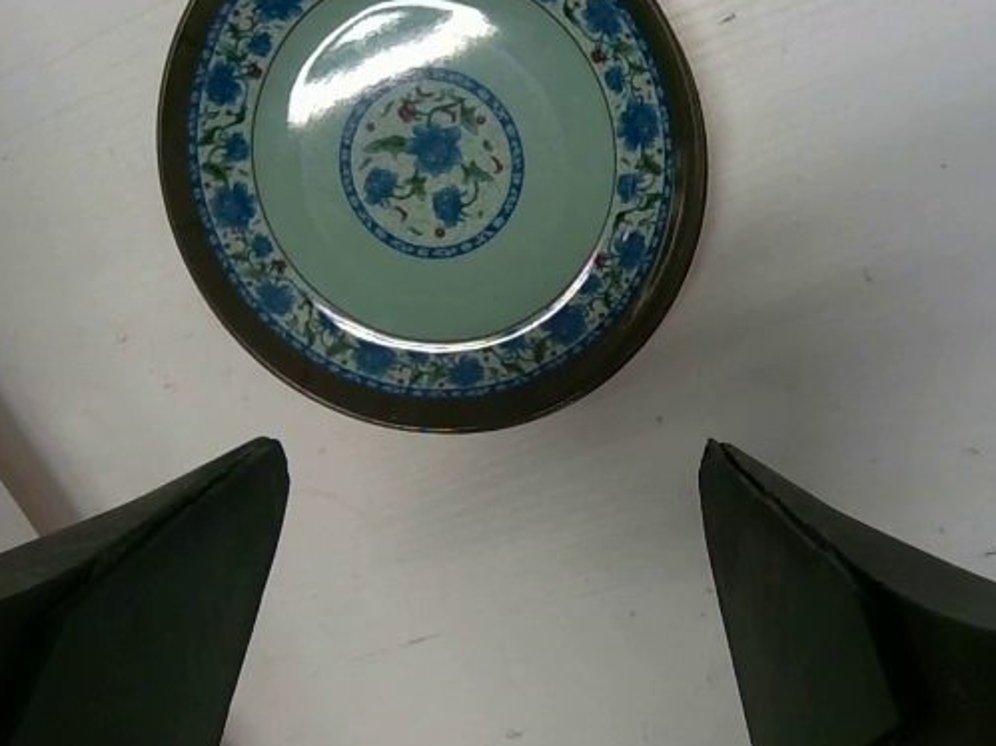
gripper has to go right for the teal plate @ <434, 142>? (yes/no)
No.
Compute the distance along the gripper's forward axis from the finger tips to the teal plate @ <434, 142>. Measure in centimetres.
11.1 centimetres or so.
